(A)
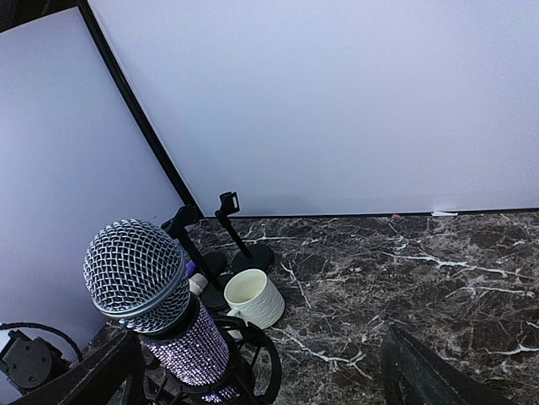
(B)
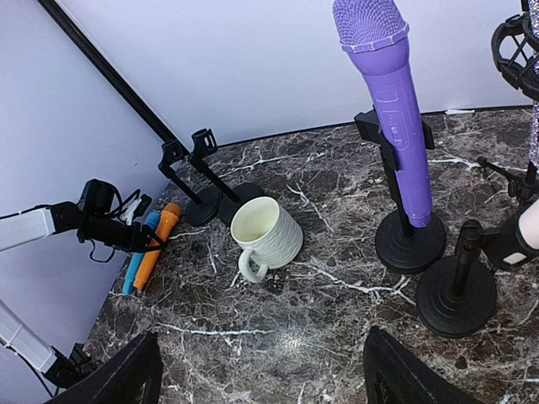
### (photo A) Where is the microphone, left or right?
left

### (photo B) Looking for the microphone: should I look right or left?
right

